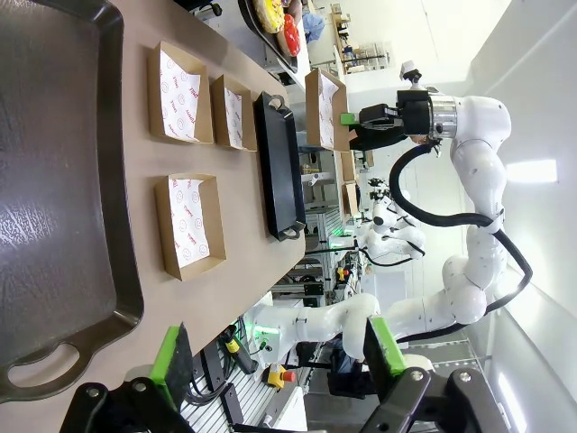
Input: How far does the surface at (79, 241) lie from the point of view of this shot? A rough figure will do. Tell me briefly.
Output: Seen from the camera, the surface at (79, 241) lies at a depth of 29 cm.
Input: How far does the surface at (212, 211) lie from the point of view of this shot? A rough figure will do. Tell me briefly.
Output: Seen from the camera, the surface at (212, 211) lies at a depth of 53 cm.
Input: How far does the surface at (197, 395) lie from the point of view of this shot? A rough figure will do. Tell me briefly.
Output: Seen from the camera, the surface at (197, 395) lies at a depth of 66 cm.
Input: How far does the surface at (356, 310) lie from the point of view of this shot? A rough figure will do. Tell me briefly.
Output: Seen from the camera, the surface at (356, 310) lies at a depth of 93 cm.
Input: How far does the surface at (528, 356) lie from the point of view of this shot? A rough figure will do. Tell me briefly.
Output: Seen from the camera, the surface at (528, 356) lies at a depth of 238 cm.
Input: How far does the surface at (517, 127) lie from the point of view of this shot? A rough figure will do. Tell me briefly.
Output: Seen from the camera, the surface at (517, 127) lies at a depth of 259 cm.
